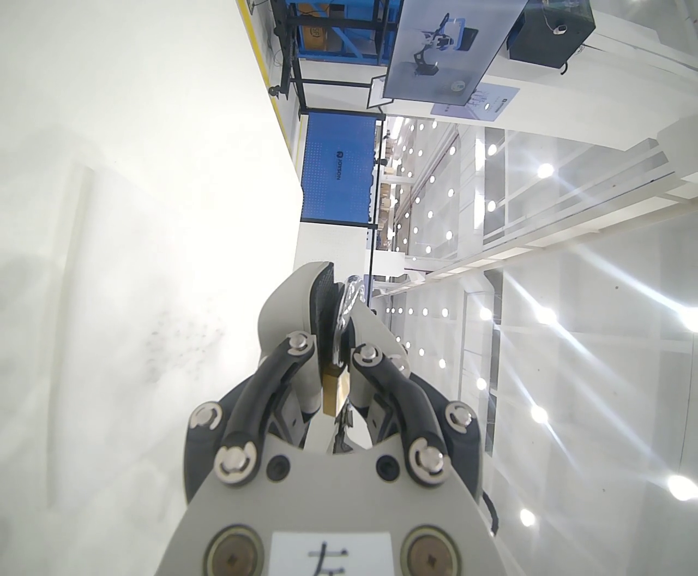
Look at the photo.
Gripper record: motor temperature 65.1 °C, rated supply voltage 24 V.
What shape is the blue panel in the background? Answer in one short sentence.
The blue panel is rectangular.
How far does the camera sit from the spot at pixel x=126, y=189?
About 0.16 meters.
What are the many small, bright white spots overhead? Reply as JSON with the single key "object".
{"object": "ceiling lights"}
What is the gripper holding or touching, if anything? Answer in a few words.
A shiny, silvery or clear item
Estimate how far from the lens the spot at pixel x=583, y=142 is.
About 3.25 meters.
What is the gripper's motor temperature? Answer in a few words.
65.1 °C
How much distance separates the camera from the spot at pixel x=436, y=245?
About 5.82 meters.
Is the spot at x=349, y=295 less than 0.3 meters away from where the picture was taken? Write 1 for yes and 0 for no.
1
